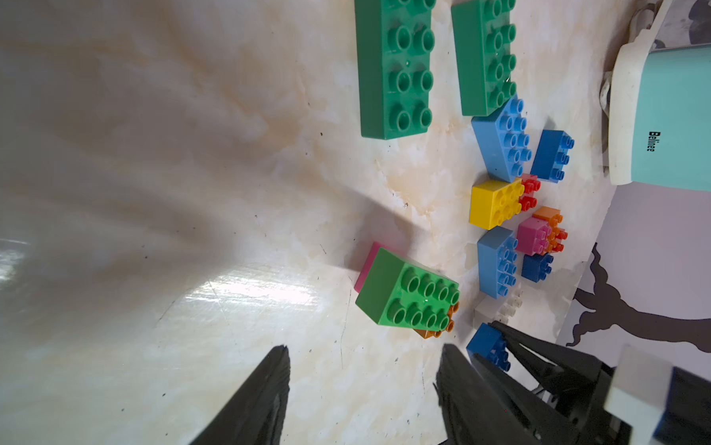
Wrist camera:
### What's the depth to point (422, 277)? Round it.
14 centimeters

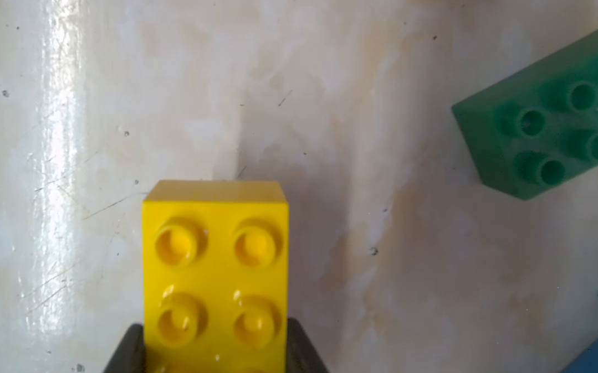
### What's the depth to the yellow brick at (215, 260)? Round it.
8 centimeters

